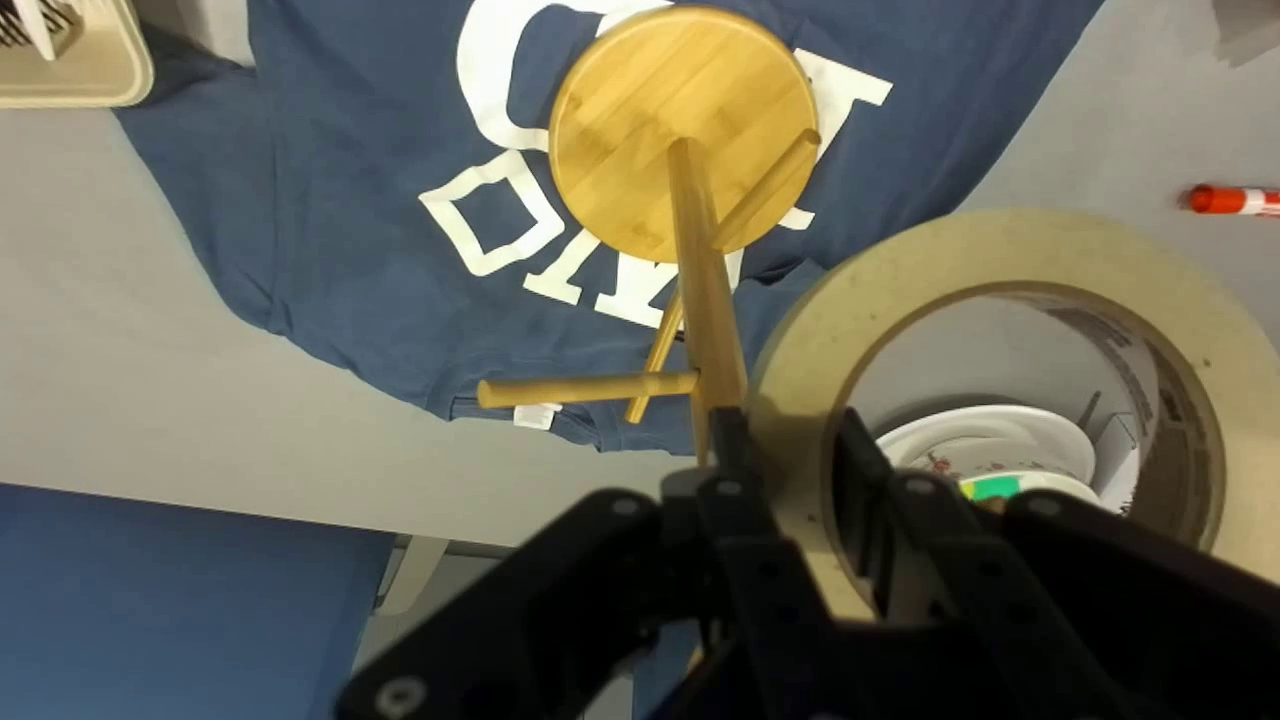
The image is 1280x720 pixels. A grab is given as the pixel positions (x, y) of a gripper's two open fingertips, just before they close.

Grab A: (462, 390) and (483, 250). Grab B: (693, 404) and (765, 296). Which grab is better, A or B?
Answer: B

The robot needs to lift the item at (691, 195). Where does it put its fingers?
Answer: [[596, 413], [653, 325]]

